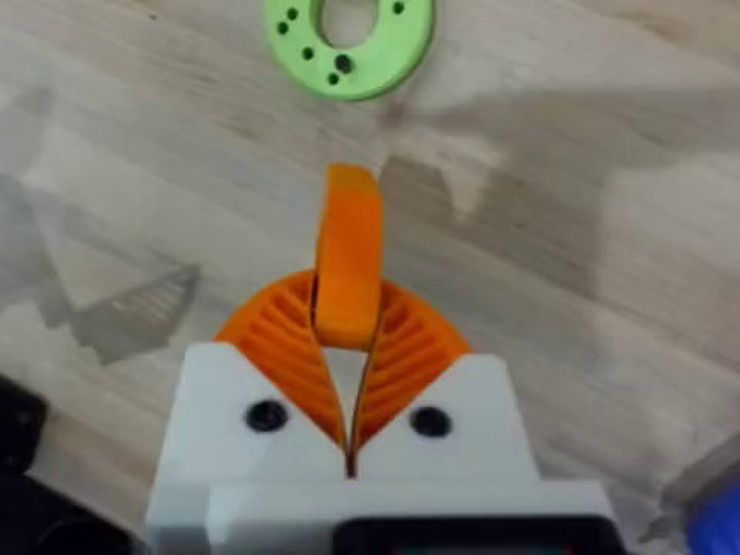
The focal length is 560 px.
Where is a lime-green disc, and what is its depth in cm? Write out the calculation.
Pixel: (349, 74)
Endpoints: (273, 50), (424, 50)
Size in the image = 424 − 273 = 151 px
Actual size ≈ 8.2 cm
Distance from the camera = focal length × actual size / size in the image = 560 × 8.2 / 151 = 30.4 cm
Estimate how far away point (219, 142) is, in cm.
34.7
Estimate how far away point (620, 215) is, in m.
0.309
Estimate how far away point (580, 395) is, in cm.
33.1
